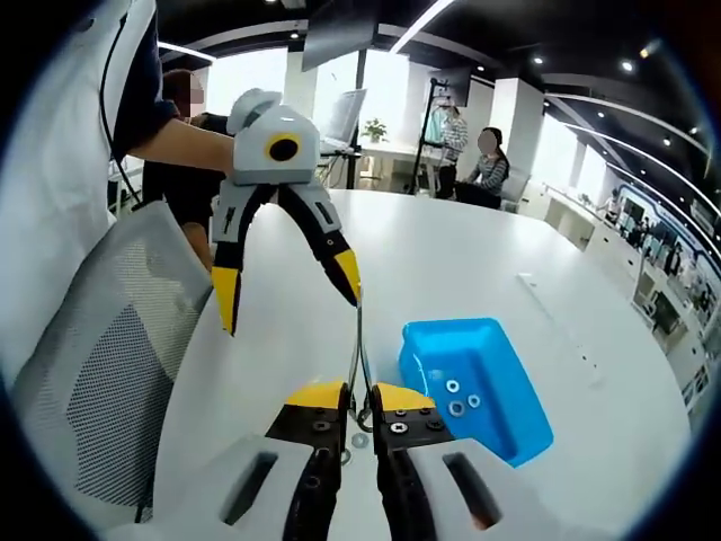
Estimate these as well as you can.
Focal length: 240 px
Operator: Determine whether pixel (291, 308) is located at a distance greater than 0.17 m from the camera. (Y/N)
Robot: Y
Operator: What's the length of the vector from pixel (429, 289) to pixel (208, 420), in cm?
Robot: ~35.0 cm
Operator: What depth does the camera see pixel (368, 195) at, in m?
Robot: ~0.722 m
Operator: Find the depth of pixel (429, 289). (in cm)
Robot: ~37.1 cm
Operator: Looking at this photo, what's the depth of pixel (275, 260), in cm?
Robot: ~38.5 cm
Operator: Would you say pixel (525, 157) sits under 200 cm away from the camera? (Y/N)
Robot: N
